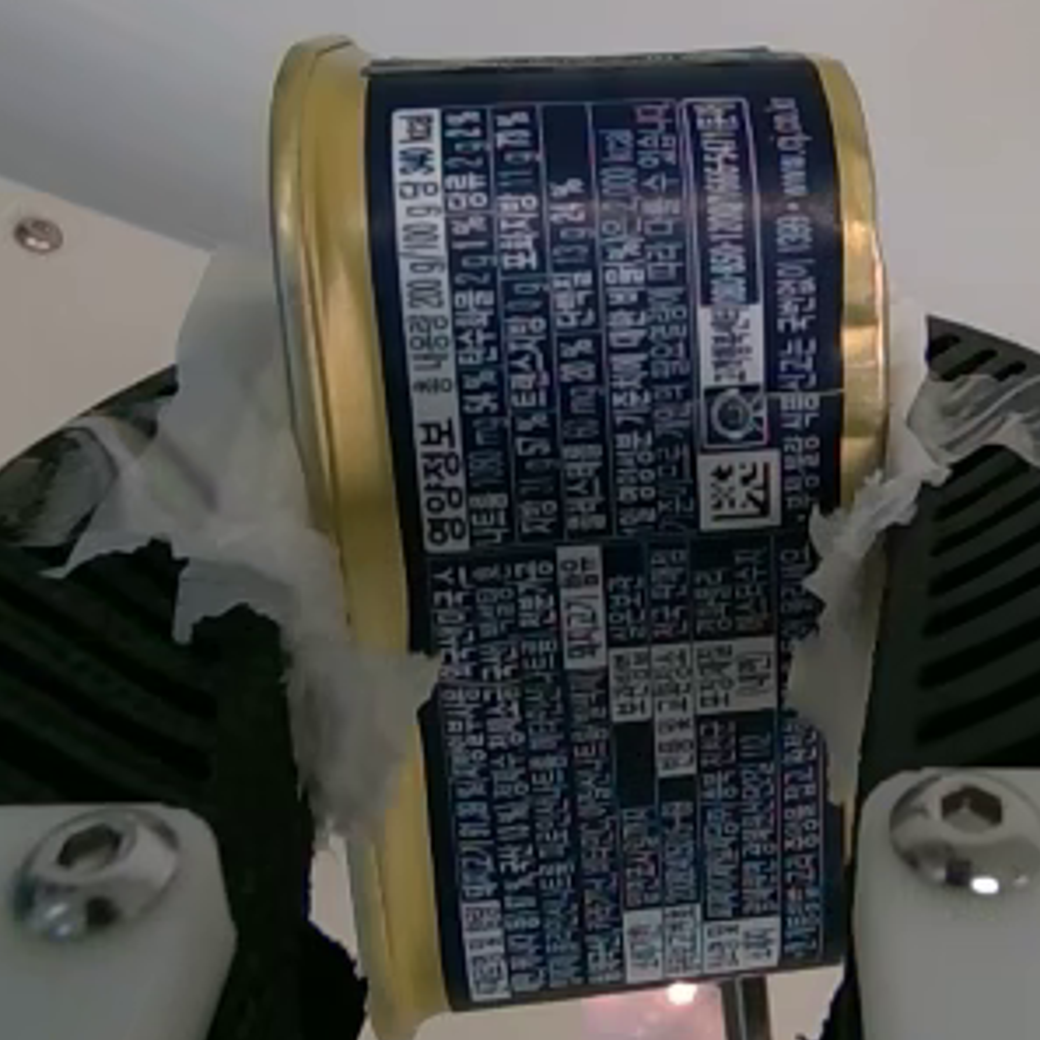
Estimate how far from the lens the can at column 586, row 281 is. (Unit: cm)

roughly 10.5 cm

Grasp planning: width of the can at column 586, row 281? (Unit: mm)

roughly 40 mm

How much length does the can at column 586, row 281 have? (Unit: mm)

roughly 80 mm

